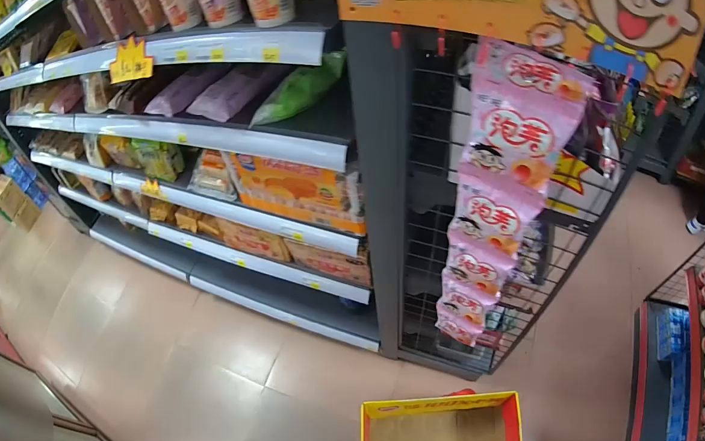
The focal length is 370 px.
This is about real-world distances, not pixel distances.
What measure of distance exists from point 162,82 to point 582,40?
2.462ft

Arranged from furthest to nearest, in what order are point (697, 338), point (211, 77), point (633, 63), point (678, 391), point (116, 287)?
1. point (116, 287)
2. point (678, 391)
3. point (697, 338)
4. point (211, 77)
5. point (633, 63)

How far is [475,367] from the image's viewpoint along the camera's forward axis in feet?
3.796

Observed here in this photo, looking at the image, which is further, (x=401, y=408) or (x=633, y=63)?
(x=401, y=408)

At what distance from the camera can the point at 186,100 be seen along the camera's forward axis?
0.652 meters

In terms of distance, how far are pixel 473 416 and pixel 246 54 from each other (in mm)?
939

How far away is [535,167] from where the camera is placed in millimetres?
368

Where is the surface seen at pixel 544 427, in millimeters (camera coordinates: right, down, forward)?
(750, 807, 1140)

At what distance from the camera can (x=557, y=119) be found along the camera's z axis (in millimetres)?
318

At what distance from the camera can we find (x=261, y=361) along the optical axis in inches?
55.34

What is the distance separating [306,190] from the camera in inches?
27.86

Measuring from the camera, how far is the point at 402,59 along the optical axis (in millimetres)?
371

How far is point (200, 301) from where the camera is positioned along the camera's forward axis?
161.4 centimetres

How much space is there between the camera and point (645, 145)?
155.4cm

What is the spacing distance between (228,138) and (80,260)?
1.911 metres

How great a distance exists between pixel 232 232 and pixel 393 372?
79.7 centimetres

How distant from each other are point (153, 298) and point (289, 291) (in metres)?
0.838

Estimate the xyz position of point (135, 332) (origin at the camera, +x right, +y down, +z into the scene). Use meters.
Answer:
(-1.065, 0.529, 1.520)

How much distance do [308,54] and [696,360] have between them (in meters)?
1.317

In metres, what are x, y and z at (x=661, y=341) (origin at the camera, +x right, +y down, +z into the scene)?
(1.178, 0.448, 0.984)

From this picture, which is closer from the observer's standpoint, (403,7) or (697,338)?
(403,7)

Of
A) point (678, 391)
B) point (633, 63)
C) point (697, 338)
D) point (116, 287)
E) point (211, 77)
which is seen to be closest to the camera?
point (633, 63)

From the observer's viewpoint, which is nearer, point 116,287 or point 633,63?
point 633,63
